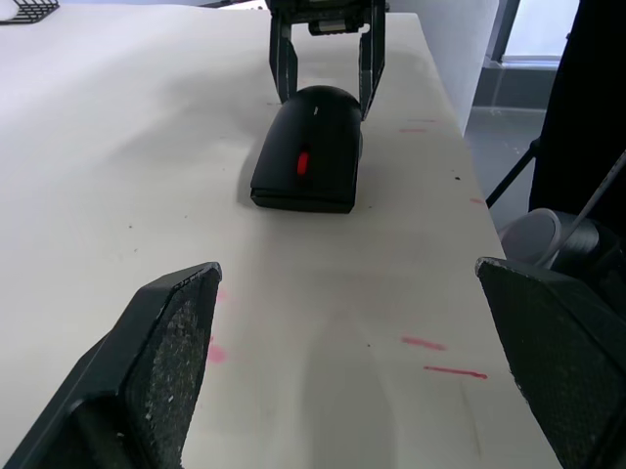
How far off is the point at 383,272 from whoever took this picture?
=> about 0.190 metres
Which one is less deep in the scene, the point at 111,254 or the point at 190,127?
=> the point at 111,254
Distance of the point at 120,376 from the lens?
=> about 0.056 metres
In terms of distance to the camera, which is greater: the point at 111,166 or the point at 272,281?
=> the point at 111,166
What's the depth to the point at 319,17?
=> about 0.254 metres
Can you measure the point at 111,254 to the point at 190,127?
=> about 0.151 metres
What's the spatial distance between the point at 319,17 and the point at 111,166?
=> about 0.177 metres
